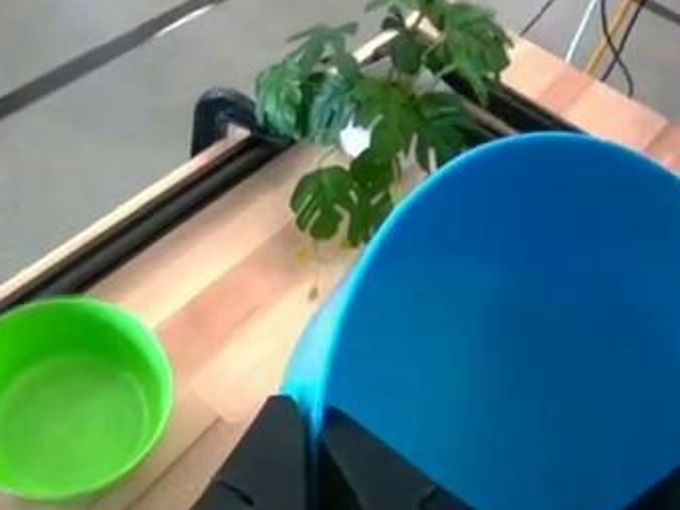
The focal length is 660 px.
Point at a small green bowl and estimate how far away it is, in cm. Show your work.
Position in the image: (59, 392)
Opposite edges: (59, 299), (59, 498)
Apparent size = 498 − 299 = 199 px
True size ≈ 11.4 cm
Distance = focal length × true size ÷ apparent size = 660 × 11.4 ÷ 199 = 37.8 cm
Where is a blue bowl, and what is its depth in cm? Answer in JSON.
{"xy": [553, 333], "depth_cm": 15.9}
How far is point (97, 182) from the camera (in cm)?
161.6
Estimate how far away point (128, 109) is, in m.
1.775
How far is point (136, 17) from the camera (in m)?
2.012
